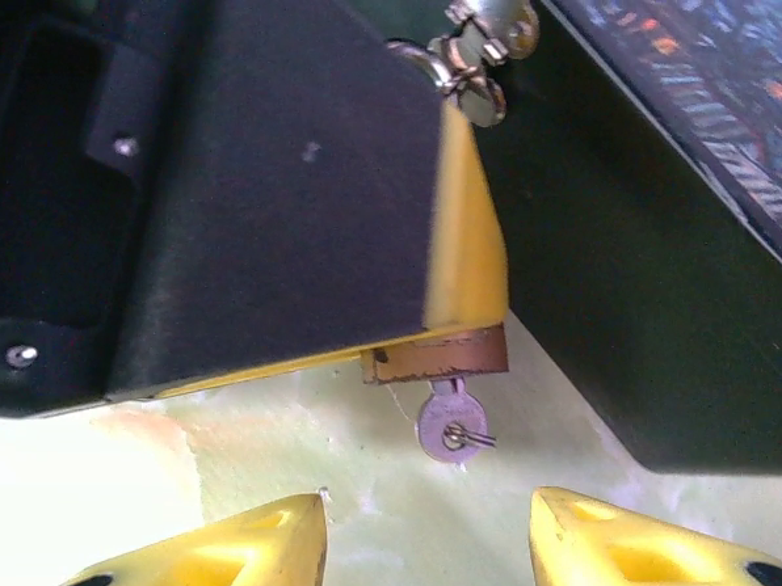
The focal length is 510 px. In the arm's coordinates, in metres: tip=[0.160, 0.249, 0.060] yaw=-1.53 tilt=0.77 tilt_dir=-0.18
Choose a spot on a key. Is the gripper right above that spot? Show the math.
Key: at (452, 425)
Where the gripper would land: (390, 504)
Offset right in the picture ≈ 0.007 m
Offset up in the picture ≈ 0.017 m
Picture right, in the arm's axes = (cos(yaw), sin(yaw)) = (cos(-1.53), sin(-1.53)) = (0.041, -0.999)
Picture up, in the arm's axes = (-sin(yaw), cos(yaw)) = (0.999, 0.041)
Move = offset right · picture right + offset up · picture up = 0.007 · (0.041, -0.999) + 0.017 · (0.999, 0.041) = (0.017, -0.006) m
Goal = tip + move = (0.160, 0.249) + (0.017, -0.006) = (0.177, 0.243) m
Distance to move = √(0.017² + (-0.006)²) = 0.018 m
Lined up (within 0.02 m)? 0.018 < 0.02, so yes
